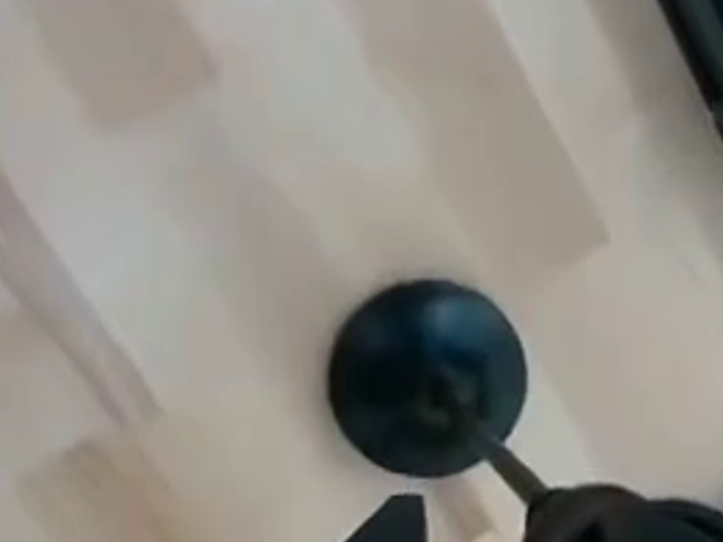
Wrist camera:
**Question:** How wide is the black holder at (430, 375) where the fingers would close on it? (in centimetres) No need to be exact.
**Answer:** ~7 centimetres

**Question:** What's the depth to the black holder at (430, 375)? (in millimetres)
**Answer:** ~306 millimetres

